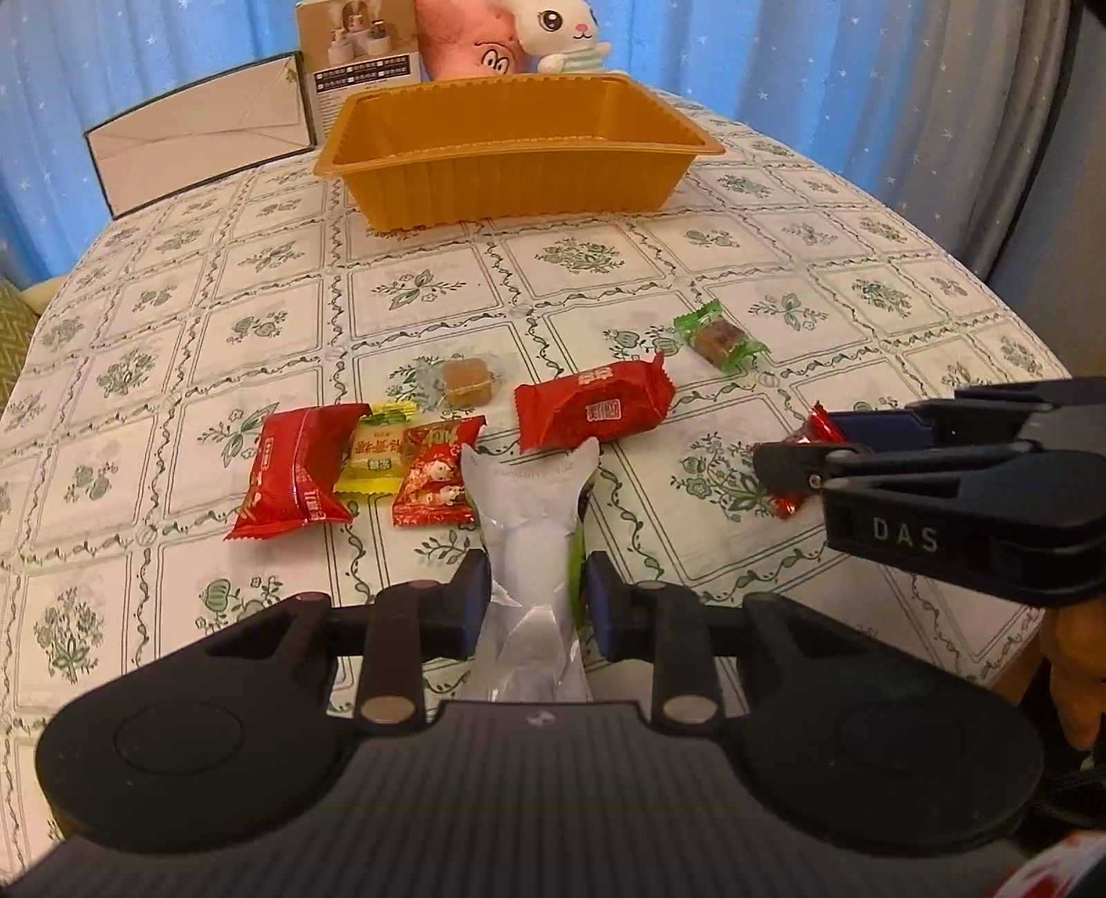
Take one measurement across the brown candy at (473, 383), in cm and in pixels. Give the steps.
True size ~ 2.3 cm
Edge pixels: (442, 385), (494, 382)
Size in pixels = sqrt((494 - 442)**2 + (385 - 382)**2) = 52 px
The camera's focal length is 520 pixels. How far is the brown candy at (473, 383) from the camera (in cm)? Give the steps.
Distance from the camera = focal length * true size / size in pixels = 520 * 2.3 / 52 = 23.0 cm
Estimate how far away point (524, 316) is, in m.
0.272
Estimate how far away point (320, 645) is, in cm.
8.0
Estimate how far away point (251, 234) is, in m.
0.349
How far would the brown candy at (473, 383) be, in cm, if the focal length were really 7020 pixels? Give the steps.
Distance from the camera = focal length * true size / size in pixels = 7020 * 2.3 / 52 = 310.5 cm
